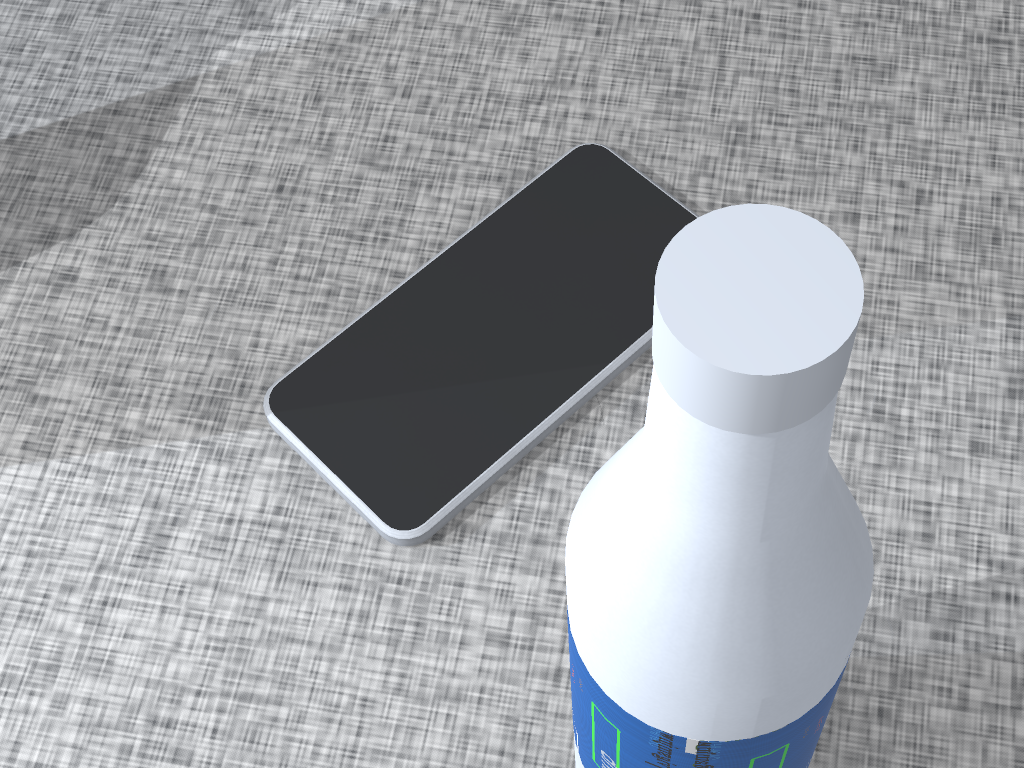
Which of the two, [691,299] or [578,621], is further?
[578,621]

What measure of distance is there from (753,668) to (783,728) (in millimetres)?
34

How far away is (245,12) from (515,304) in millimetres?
171

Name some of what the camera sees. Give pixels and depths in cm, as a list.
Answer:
- phone (483, 346): 48.6 cm

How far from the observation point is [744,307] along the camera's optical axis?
22.4 centimetres

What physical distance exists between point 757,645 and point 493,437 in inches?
7.80

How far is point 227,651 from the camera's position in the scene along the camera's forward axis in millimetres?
448

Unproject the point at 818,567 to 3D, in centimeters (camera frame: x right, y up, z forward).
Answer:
(5.4, -3.2, 27.5)

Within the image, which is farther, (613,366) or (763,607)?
(613,366)

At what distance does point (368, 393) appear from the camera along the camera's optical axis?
48.0 centimetres

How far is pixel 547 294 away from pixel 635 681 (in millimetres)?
217

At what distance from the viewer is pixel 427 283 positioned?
0.500 metres

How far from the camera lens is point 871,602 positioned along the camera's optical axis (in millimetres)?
445

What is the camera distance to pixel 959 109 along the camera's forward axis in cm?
53.5

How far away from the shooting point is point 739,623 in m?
0.276

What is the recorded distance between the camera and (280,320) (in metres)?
0.505

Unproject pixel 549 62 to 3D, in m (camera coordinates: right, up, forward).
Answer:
(0.013, 0.115, 0.556)

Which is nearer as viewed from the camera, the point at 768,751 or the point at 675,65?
the point at 768,751
